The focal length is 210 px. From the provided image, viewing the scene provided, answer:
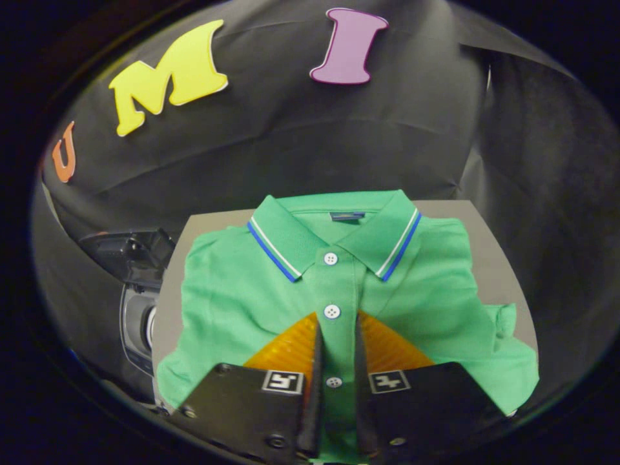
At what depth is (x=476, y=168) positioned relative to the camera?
1.305 ft

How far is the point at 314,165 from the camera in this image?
1.988 feet

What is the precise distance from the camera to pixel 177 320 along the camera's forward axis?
0.19m

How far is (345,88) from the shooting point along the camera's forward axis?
0.41 meters

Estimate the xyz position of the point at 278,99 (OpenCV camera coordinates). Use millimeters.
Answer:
(-92, -371, 418)

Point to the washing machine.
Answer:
(139,303)

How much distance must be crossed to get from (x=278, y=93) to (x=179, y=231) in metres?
0.67

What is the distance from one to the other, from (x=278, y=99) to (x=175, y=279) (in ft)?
1.59

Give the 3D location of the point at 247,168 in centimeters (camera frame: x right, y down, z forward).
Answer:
(-18.9, -21.4, 58.4)

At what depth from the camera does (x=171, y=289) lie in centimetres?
22.0

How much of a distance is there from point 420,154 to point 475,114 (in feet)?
0.74

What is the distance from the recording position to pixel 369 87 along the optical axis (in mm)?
402

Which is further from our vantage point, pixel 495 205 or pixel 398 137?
pixel 398 137

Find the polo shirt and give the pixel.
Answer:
(233, 303)

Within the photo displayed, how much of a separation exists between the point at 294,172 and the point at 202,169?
284 mm

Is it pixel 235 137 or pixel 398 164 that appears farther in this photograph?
pixel 398 164

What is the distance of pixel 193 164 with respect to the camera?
1.727ft

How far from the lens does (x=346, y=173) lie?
0.64 meters

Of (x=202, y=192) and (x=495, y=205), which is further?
(x=202, y=192)
